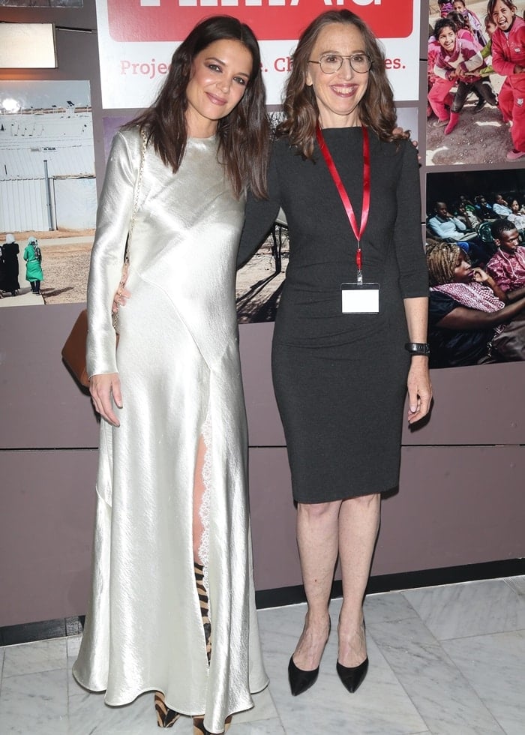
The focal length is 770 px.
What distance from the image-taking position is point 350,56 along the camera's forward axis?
2.07 m

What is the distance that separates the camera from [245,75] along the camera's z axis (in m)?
1.99

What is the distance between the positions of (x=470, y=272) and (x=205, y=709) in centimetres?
169

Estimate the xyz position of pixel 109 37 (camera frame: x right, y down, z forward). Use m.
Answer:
(-0.46, -1.00, 2.33)

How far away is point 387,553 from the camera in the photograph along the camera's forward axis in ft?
9.75

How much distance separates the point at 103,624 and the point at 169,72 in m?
1.55

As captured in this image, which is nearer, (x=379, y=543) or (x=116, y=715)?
(x=116, y=715)

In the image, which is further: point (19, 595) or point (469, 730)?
point (19, 595)

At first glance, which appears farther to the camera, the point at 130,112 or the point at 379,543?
the point at 379,543

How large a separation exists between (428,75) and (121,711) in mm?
2250

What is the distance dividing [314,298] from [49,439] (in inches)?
42.2

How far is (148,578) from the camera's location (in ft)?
6.97

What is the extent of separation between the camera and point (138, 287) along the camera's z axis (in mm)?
2000

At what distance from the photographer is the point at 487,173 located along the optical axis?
8.84 ft

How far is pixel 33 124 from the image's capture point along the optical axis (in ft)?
7.68

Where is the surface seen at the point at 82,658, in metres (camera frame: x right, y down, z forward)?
(-0.53, 0.85, 2.26)

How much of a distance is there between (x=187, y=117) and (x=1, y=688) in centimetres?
184

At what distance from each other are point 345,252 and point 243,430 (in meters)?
0.57

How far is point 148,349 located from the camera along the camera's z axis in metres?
2.00

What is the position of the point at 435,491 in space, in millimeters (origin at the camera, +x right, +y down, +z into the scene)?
(664, 477, 2953)

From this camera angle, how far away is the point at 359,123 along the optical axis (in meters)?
2.21
